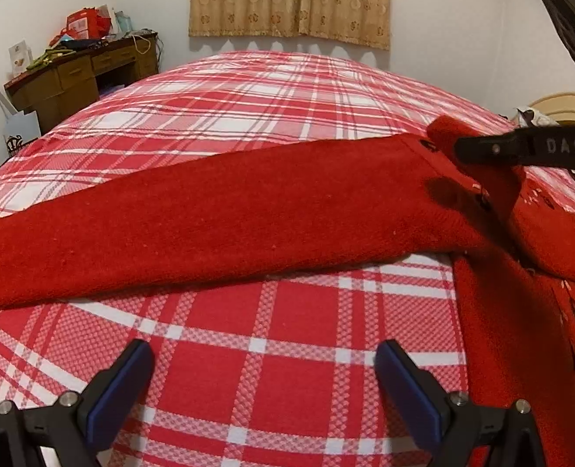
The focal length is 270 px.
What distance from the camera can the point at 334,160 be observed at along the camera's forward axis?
22.8 cm

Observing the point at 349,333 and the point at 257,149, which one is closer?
the point at 349,333

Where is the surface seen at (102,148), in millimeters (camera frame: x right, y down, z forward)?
(-203, -104, 237)

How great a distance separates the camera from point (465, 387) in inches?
3.83

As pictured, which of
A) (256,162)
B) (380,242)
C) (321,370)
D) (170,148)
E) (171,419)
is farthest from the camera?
(170,148)

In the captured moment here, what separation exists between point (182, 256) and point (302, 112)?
283 millimetres

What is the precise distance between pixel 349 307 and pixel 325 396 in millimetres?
48

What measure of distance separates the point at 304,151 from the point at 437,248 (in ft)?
0.461

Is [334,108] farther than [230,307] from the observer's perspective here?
Yes

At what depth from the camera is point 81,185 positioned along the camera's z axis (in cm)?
18.4

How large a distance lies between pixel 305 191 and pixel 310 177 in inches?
0.82

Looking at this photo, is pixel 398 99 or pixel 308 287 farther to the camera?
pixel 398 99

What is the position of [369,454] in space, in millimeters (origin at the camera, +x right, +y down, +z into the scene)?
(37, 89, 78)

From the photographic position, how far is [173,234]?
5.72 inches

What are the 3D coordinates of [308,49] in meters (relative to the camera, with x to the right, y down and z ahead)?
(0.197, -1.464, 1.744)

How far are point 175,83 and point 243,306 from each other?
1.659 feet

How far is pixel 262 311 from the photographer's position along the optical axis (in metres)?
0.124

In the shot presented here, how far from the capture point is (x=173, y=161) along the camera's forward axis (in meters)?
0.221

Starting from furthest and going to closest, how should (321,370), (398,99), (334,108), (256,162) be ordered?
(398,99)
(334,108)
(256,162)
(321,370)

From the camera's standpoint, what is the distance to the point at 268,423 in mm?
86

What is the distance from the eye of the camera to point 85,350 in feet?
0.301

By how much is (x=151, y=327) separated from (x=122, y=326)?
16mm

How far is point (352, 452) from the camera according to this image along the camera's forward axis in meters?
0.078
